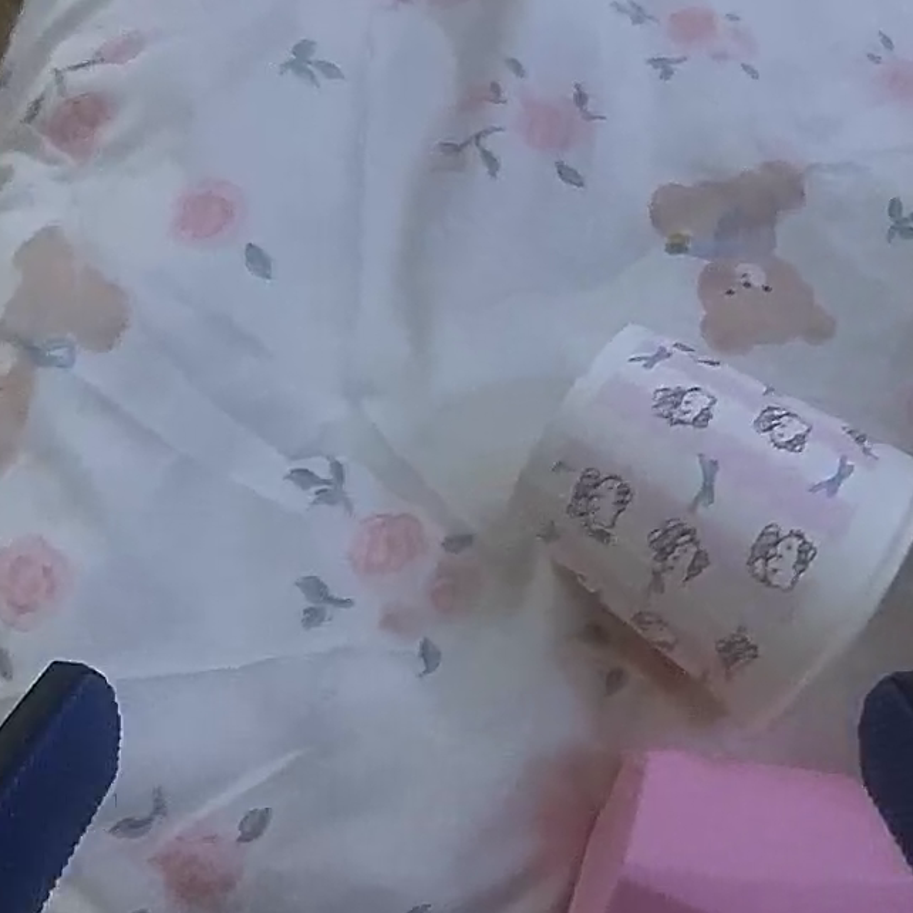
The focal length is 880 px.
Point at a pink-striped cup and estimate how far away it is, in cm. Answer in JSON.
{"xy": [724, 522], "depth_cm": 15.4}
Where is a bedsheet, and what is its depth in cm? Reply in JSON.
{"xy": [425, 10], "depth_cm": 25.6}
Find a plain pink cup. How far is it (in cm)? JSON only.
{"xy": [753, 892], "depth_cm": 13.6}
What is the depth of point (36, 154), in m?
0.226
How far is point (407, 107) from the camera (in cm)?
24.3
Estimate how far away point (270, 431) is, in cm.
20.6
